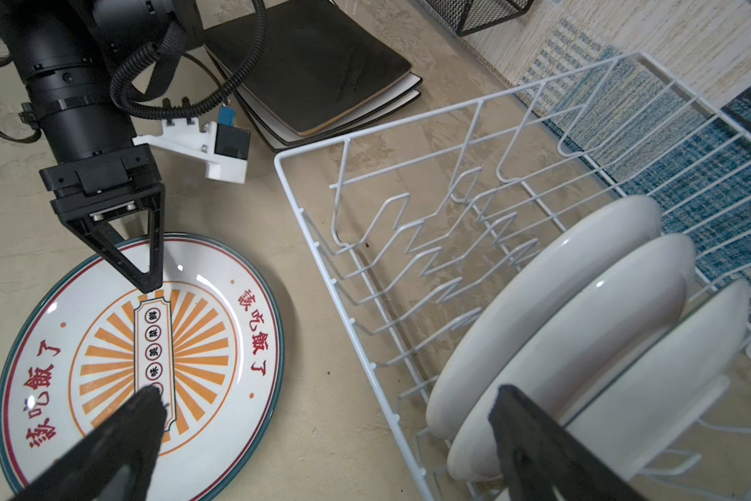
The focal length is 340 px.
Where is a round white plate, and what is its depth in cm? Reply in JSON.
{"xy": [195, 338], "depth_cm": 28.5}
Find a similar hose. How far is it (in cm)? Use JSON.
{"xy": [171, 47], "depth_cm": 22.0}
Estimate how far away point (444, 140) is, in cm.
44.5
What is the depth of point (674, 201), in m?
0.41
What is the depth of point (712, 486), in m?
0.28
